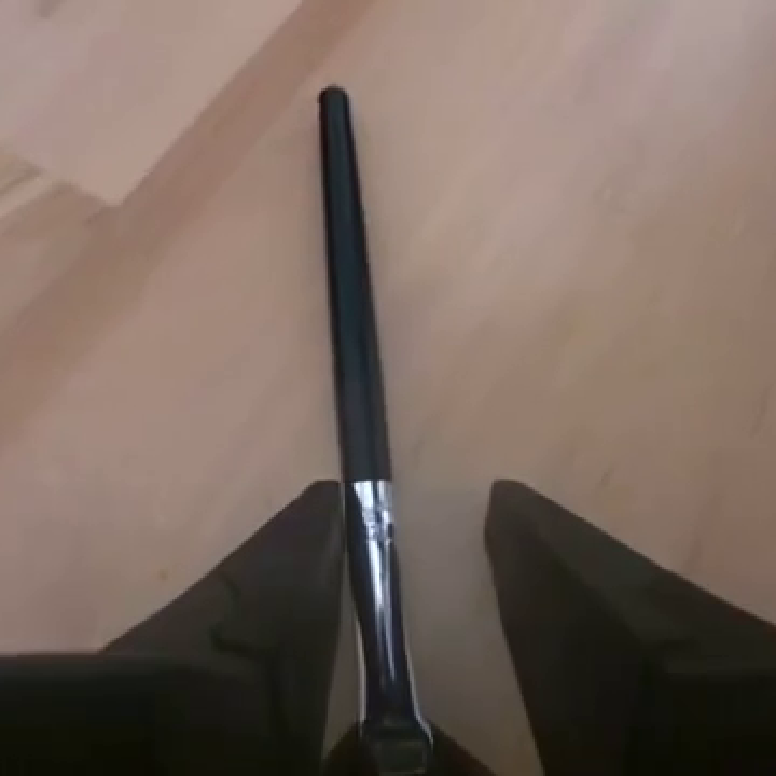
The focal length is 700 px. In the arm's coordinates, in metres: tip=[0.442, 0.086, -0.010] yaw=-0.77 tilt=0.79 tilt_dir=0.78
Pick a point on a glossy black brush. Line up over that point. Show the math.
Glossy black brush: at (358, 348)
Going straight down, the gripper lands at: (422, 513)
Gap right in the image ≈ -0.011 m
Gap up in the image ≈ 0.027 m
Image right, in the arm's axes = (cos(yaw), sin(yaw)) = (cos(-0.77), sin(-0.77)) = (0.718, -0.696)
Image up, in the arm's axes = (-sin(yaw), cos(yaw)) = (0.696, 0.718)
Move = gap right × image right + gap up × image up = -0.011 × (0.718, -0.696) + 0.027 × (0.696, 0.718) = (0.011, 0.027) m
Goal = tip + move = (0.442, 0.086) + (0.011, 0.027) = (0.453, 0.113) m
Length of the move = √(0.011² + 0.027²) = 0.029 m
Already lined up (within 0.02 m)? 0.029 ≥ 0.02, so no
